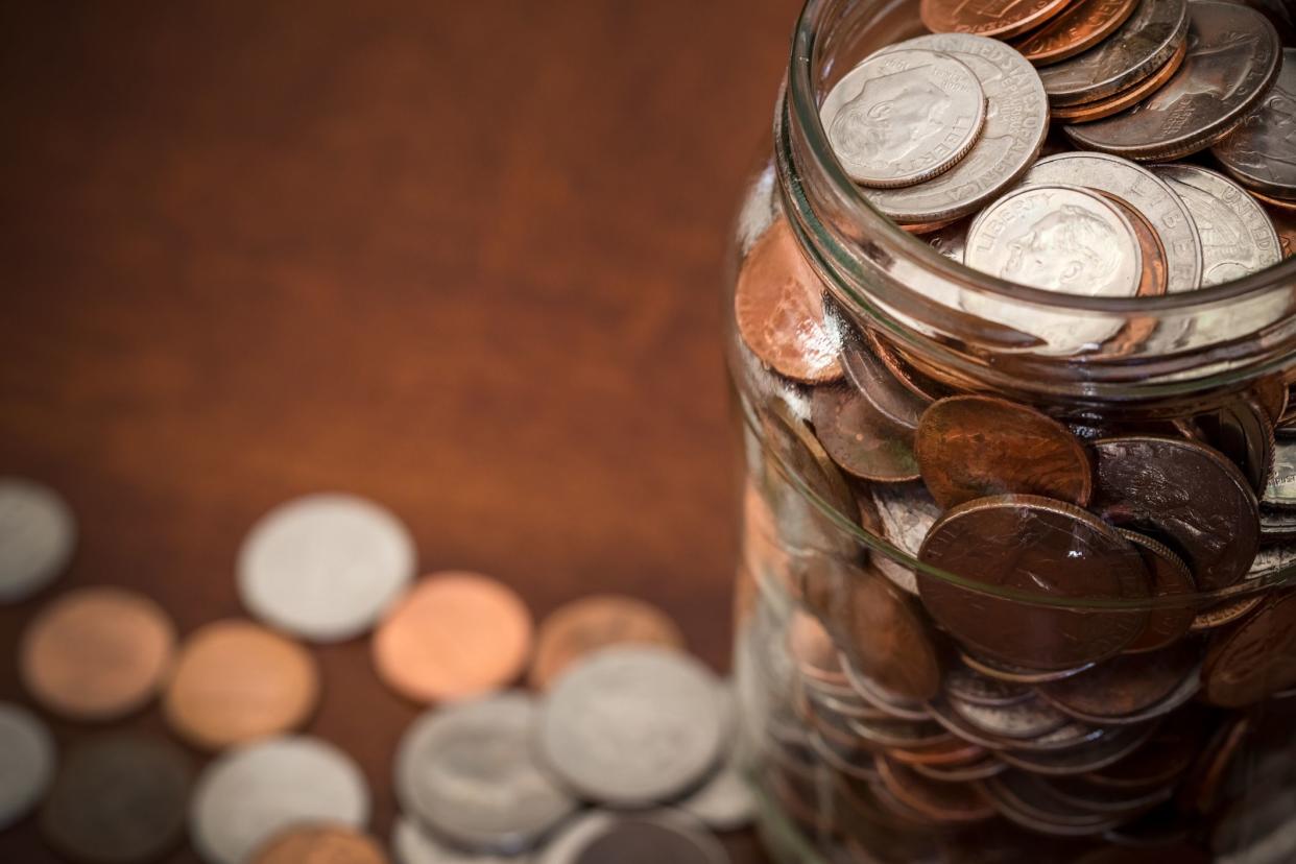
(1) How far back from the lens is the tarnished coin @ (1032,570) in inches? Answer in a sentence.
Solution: The image puts the tarnished coin @ (1032,570) at a depth of 8.6 inches.
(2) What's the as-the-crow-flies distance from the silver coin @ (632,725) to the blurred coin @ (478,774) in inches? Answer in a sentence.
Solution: A string stretched from the silver coin @ (632,725) to the blurred coin @ (478,774) would measure 0.8 inches.
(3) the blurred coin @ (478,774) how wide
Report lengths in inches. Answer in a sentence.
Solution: Measured across, the blurred coin @ (478,774) comes to 0.8 inches.
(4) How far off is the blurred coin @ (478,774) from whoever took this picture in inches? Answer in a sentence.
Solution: The blurred coin @ (478,774) sits 11.8 inches from the camera.
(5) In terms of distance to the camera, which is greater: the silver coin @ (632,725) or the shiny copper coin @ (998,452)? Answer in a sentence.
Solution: Out of the silver coin @ (632,725) and the shiny copper coin @ (998,452), the one further from the camera is the silver coin.
